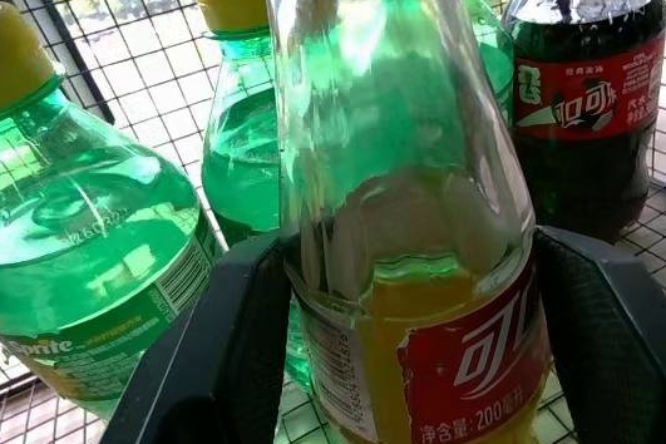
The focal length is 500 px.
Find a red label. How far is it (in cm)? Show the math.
Pixel: (597, 98)
Edges: (586, 61), (598, 137)
Size in the image = sqrt((598 - 586)^2 + (137 - 61)^2) = 77 px
Real size: about 3.1 cm
Depth = focal length * real size / size in the image = 500 * 3.1 / 77 = 20.1 cm
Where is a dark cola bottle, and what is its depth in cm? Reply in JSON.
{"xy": [586, 16], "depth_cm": 18.4}
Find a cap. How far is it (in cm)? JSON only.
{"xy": [11, 67], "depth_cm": 11.0}
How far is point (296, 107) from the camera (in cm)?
8.4
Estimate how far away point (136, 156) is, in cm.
13.7
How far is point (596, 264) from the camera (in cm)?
7.6
